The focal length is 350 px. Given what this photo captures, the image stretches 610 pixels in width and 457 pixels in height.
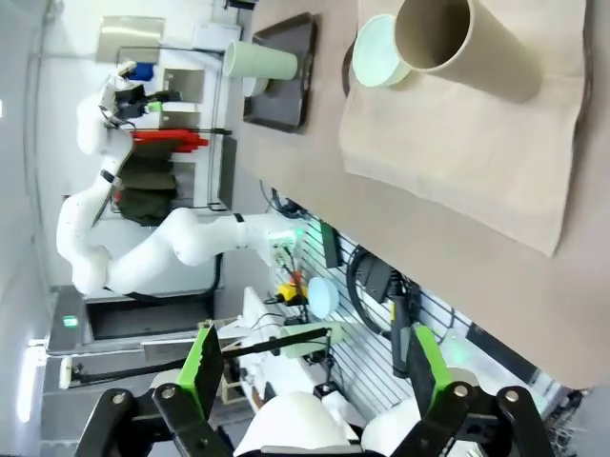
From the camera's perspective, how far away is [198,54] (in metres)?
3.69

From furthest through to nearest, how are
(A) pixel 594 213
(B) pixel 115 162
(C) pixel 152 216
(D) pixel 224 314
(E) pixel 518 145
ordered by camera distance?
(D) pixel 224 314 > (C) pixel 152 216 > (B) pixel 115 162 > (E) pixel 518 145 > (A) pixel 594 213

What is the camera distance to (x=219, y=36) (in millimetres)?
3575

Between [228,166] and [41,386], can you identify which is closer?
[41,386]

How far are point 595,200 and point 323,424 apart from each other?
1.344ft

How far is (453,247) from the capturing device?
1.393ft

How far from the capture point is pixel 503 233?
356 mm

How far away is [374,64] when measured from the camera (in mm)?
467

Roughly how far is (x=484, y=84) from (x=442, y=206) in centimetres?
19.9

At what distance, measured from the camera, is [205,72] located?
388.9 centimetres

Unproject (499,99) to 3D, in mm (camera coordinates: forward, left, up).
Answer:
(333, -217, 157)

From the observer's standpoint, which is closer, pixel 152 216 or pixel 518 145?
pixel 518 145

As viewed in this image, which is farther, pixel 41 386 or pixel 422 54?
pixel 41 386

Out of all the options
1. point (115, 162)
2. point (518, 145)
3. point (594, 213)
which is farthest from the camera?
point (115, 162)

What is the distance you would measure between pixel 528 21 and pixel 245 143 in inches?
37.05

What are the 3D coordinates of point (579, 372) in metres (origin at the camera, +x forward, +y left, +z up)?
(0.264, -0.284, -0.143)

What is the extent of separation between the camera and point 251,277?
377.4cm

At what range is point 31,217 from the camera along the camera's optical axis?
334.9cm

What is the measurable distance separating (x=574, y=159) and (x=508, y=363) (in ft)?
1.15

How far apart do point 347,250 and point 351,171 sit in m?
0.33

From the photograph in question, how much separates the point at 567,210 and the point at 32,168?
15.412 ft

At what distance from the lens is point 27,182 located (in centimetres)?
312.5

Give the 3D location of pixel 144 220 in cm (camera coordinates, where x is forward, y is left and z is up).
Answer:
(408.8, 211.7, 20.7)
